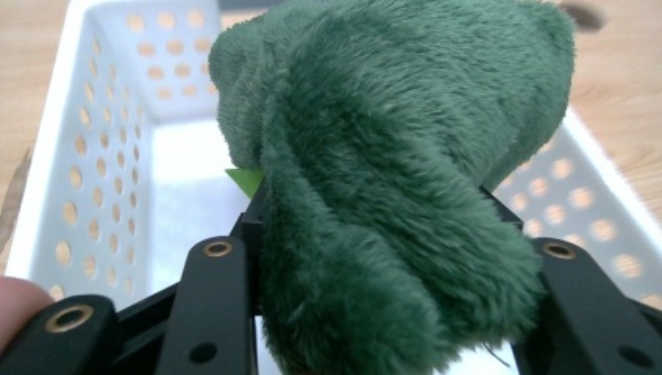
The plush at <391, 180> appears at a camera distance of 2.6 in.
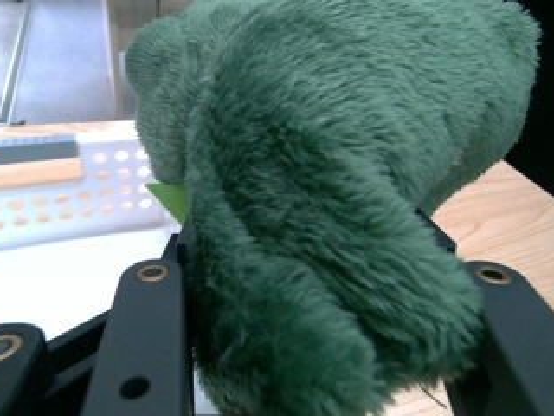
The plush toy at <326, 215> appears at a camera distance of 2.5 in.
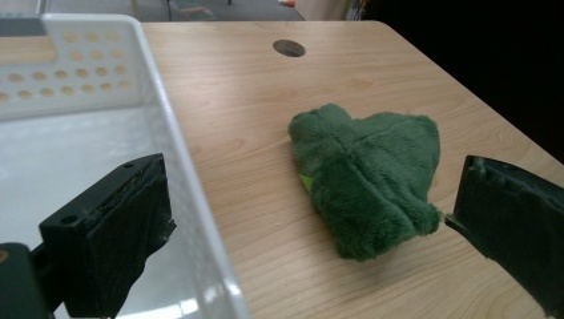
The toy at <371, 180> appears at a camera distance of 7.9 in.
